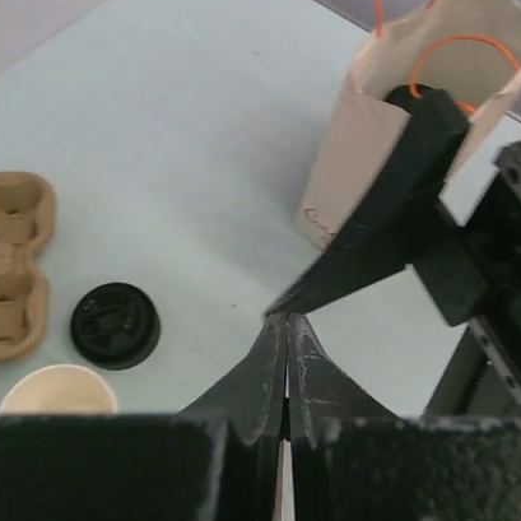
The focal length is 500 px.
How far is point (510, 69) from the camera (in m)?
0.523
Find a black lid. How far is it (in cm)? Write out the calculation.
Location: (115, 324)
Opposite edges: (84, 358), (146, 296)
Span in the image = √((146 - 84)² + (358 - 296)²) = 88 px
True span ≈ 8.7 cm
Distance = focal length · true span / span in the image = 500 · 8.7 / 88 = 49.4 cm
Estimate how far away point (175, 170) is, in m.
0.647
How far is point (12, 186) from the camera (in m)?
0.550
